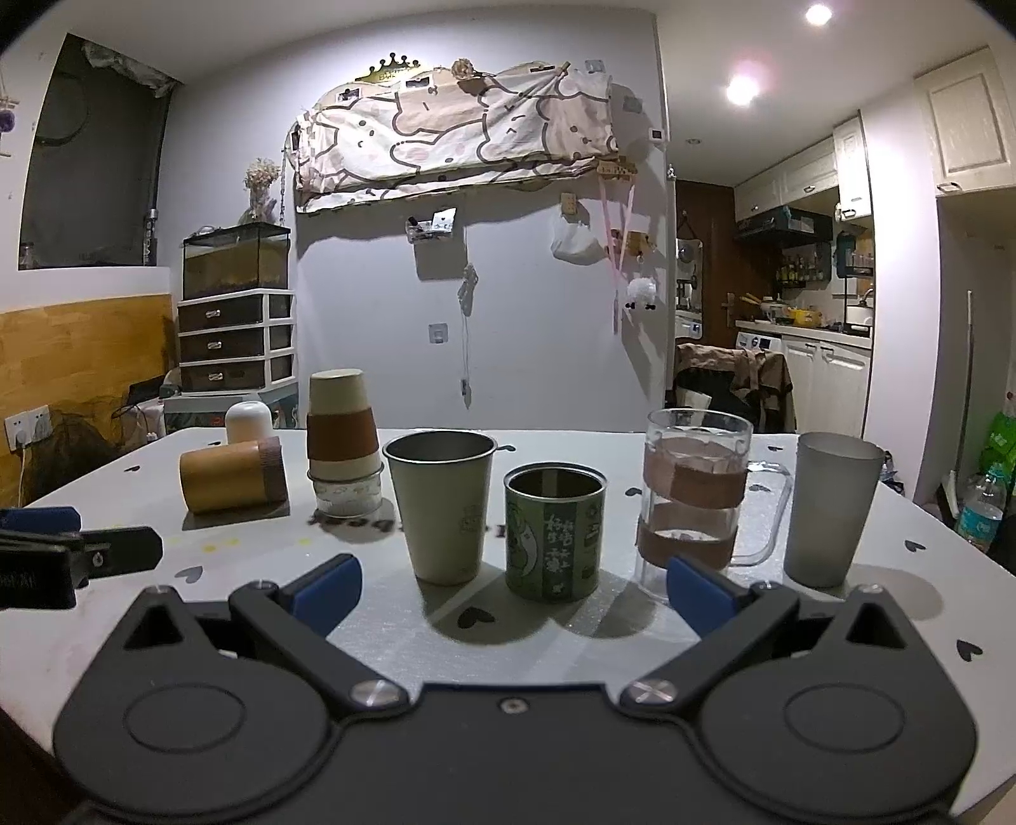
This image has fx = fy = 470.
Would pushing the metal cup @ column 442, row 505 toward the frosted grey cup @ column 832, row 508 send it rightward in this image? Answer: Yes
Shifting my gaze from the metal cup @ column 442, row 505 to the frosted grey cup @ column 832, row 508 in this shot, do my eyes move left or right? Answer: Right
